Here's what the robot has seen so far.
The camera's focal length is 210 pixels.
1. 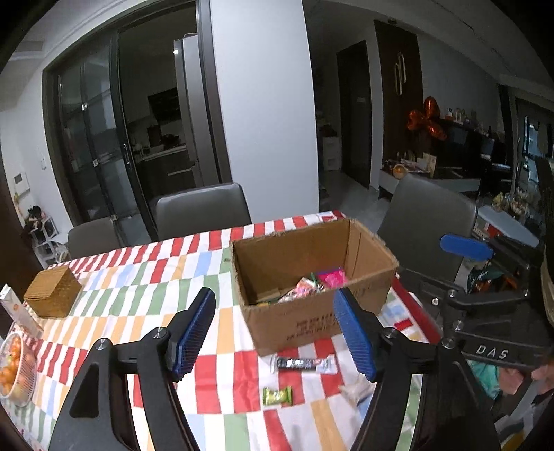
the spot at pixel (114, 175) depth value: 127cm
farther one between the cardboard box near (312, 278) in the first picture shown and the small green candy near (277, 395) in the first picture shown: the cardboard box
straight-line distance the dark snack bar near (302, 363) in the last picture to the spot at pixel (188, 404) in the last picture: 20cm
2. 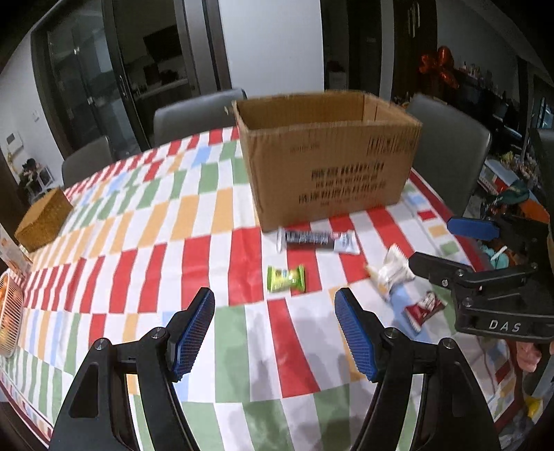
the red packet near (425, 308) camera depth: 18cm
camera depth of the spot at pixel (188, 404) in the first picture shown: 24cm
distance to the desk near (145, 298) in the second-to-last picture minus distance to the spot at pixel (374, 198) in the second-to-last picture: -200cm
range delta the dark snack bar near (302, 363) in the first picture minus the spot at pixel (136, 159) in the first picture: -254cm
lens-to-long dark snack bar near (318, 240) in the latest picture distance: 26cm
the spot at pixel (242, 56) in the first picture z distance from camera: 93cm
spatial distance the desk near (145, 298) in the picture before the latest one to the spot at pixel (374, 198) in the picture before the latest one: 264cm
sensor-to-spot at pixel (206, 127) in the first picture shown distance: 125cm
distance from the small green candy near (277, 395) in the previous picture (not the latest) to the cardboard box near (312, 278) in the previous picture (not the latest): 25cm
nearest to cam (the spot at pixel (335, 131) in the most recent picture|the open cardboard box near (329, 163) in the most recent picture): the spot at pixel (335, 131) in the most recent picture
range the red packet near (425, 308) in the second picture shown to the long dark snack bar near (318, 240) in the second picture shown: 16cm
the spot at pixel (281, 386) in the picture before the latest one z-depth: 28cm
